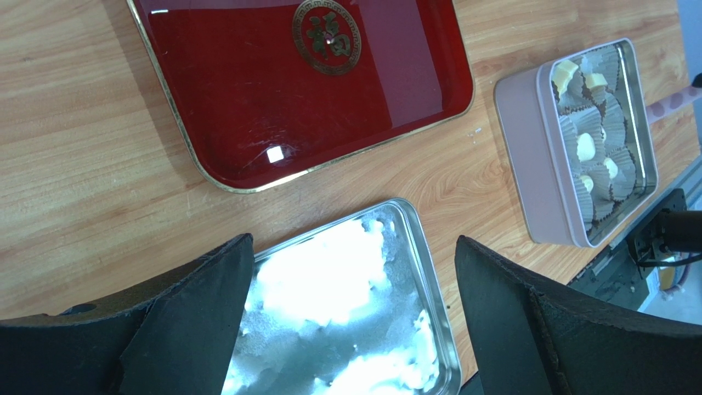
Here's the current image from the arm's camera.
The red tray at (247,82) to the silver lid at (329,280), how far (inches)? No need to be exact. Tell me briefly.
About 6 inches apart.

I want to know how far the spot at (252,283) is from the spot at (252,69). [inches] No need to be exact. Answer in a sentence.
They're about 5 inches apart.

Say how far the spot at (388,190) is from the spot at (281,230). [inches] No need to be exact. Tell me briefly.
Looks like 4 inches.

I want to know how far the silver lid at (329,280) is from the camera. [inches] No need to be exact. Tell me briefly.
Roughly 10 inches from the viewpoint.

How far off is the spot at (448,51) from whoever took this picture (inches)? No need to be exact. Tell me briefly.
Roughly 12 inches from the viewpoint.

For this photo, is the spot at (388,190) or the red tray at (247,82) closer to the camera? Answer in a sentence.
The red tray at (247,82) sits closer.

